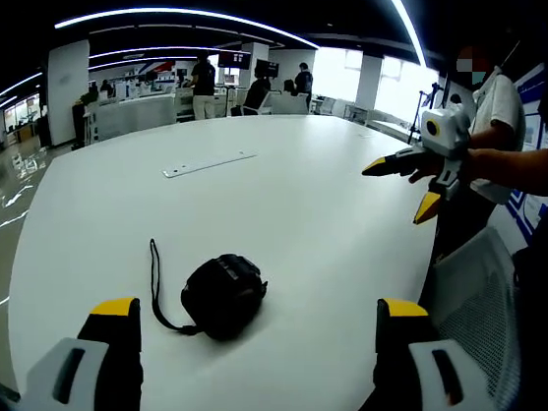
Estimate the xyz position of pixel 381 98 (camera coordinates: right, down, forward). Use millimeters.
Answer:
(2898, -2858, 4495)

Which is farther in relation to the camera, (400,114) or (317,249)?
(400,114)

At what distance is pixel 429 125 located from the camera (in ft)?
0.742

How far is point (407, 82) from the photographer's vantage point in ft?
12.547

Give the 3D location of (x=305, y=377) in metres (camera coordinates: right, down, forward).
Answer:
(0.036, 0.186, 0.166)

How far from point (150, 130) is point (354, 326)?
1085mm

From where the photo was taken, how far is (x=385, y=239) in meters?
0.382

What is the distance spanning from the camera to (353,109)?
5.029 metres

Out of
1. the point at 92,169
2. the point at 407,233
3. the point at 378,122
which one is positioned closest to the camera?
the point at 407,233

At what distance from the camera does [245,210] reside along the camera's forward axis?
403mm

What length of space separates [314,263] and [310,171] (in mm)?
358

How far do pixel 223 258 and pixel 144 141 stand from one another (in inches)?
30.20

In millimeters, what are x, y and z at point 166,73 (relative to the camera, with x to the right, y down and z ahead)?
(-3046, -3829, 4485)

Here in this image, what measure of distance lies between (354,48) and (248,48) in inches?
128.96

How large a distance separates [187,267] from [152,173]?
0.341 metres

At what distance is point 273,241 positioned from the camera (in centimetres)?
34.2

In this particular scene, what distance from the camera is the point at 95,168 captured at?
0.479m

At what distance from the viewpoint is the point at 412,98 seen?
390.7 centimetres

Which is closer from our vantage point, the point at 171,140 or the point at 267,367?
the point at 267,367

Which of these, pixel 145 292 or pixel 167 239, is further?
pixel 167 239

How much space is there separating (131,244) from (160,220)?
0.076 metres

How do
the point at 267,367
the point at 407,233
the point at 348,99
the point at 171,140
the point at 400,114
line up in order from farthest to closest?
the point at 348,99 > the point at 400,114 > the point at 171,140 > the point at 407,233 > the point at 267,367

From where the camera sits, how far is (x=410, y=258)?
0.341m
